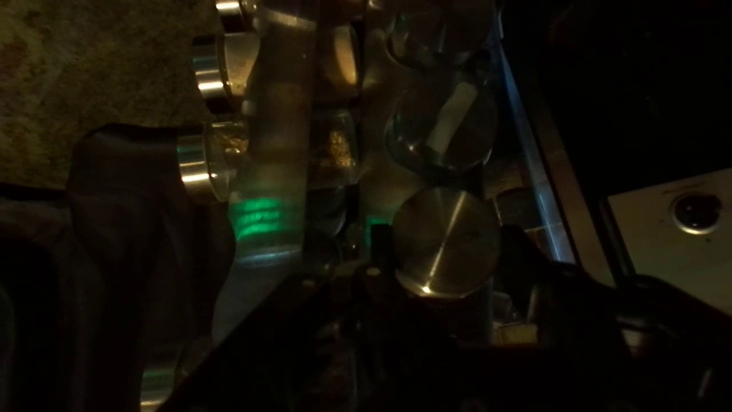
- pixel x=175, y=50 depth from viewpoint: 388 mm
- pixel x=651, y=234 z-depth: 207 mm
- farther of pixel x=63, y=154 and the bottle at x=446, y=268: pixel x=63, y=154
- pixel x=25, y=34 observed depth: 358 mm
- pixel x=573, y=261 distance from viewpoint: 243 mm
